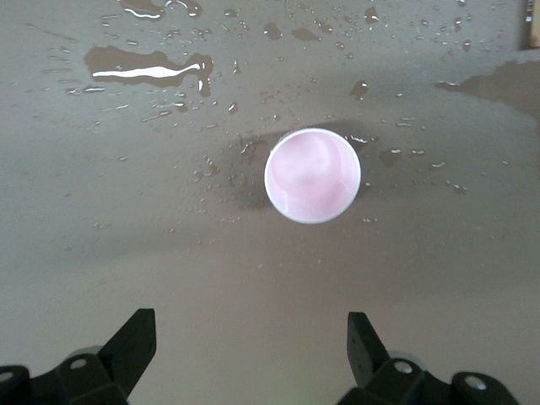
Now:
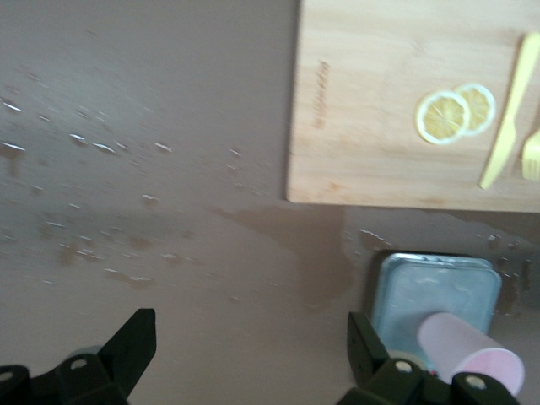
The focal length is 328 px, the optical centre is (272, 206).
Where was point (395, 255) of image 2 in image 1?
out of view
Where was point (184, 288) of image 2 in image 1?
[405, 188]
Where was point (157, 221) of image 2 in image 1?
[371, 113]
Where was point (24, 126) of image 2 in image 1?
[212, 30]
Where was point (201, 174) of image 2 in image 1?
[419, 41]
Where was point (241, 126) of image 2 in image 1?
out of view
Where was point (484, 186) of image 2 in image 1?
out of view
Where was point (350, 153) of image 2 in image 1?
out of view
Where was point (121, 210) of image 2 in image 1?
[329, 109]
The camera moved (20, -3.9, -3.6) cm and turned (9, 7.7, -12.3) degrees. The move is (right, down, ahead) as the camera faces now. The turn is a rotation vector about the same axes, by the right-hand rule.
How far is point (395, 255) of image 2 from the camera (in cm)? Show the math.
In image 1: out of view, so can't triangulate
Estimated depth ≈ 40.0 cm
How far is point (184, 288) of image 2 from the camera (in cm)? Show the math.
In image 1: (405, 188)
Lens distortion: small
Without the rotation = (405, 188) rotated by (-9, -7.7, 12.3) degrees = (353, 262)
Disparity in x = 353 - 184 = 169 px
Pixels from centre = 353 - 272 = 81 px
Depth = (focal length * move right - pixels from centre * move ahead) / disparity = (328 * 20 - 81 * (-3.6)) / 169 = (6560 - (-291.6)) / 169 = 6851.6 / 169 = 40.5 cm
